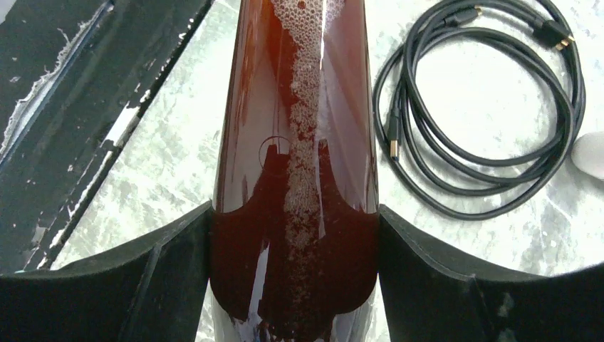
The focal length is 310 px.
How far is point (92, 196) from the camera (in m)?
0.223
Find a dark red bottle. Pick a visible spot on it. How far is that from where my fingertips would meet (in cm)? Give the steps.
Where the fingertips would meet: at (295, 208), depth ≈ 14.9 cm
Dark red bottle: at (294, 229), depth ≈ 10.0 cm
Forward = object depth − fingertip depth = 10.0 − 14.9 = -4.9 cm
Right of the fingertips ≈ 0.2 cm
Down from the fingertips ≈ 0.1 cm
Straight-line distance = √(forward² + right² + down²) = √((-4.9)² + 0.2² + 0.1²) = 4.9 cm
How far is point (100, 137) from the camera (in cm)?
22.6
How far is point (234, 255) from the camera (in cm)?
10.6
